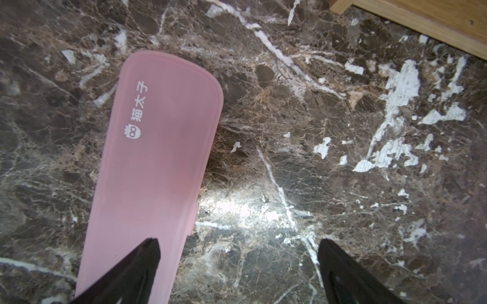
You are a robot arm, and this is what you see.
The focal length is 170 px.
### What distance along the pointing axis separates the jaws from the pink case at x=159, y=136 in centimetres?
5.2

### Based on the wrist camera, what up or down move of the end effector aligns it with the pink case at x=159, y=136 in centimetres?
4.1 up

### Estimate the left/right move needed to align the gripper with the pink case at x=159, y=136. (Unit: centimetres)
5.6 left

